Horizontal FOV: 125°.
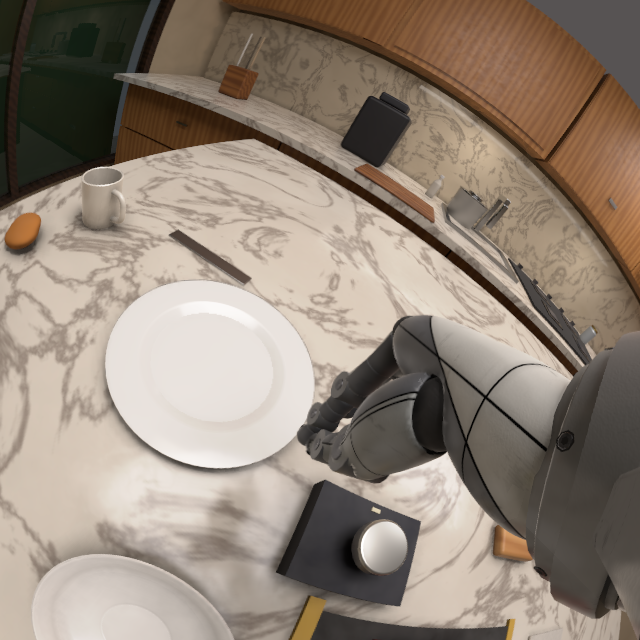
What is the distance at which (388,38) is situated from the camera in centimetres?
123.6

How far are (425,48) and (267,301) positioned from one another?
199.4 centimetres

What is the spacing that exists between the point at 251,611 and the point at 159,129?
88.90 inches

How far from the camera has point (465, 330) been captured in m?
0.093

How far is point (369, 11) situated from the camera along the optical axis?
3.711ft

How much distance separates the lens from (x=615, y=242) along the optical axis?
1351mm

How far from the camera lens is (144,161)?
1.982 ft

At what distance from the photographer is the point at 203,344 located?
36.7 cm

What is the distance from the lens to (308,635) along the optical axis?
0.175 m

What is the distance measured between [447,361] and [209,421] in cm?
29.6

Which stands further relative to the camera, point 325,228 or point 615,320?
point 615,320

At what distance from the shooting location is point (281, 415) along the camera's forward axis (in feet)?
1.129

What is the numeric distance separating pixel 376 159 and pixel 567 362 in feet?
5.840

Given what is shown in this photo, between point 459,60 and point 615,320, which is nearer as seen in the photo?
point 459,60

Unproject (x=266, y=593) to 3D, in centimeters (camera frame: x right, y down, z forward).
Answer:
(-5.5, 28.1, 20.3)

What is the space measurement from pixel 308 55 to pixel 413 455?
2.560 m

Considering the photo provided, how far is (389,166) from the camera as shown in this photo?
1859mm

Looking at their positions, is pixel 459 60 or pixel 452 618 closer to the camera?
pixel 452 618

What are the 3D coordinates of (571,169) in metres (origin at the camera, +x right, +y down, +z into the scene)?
(1.710, -1.023, 1.271)

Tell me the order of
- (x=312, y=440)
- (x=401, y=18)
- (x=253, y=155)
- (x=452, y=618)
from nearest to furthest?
1. (x=312, y=440)
2. (x=452, y=618)
3. (x=253, y=155)
4. (x=401, y=18)

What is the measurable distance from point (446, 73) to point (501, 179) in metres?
0.865

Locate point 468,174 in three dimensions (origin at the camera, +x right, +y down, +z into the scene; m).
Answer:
(1.092, -1.070, 1.774)

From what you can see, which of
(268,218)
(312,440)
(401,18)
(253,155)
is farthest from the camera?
(401,18)
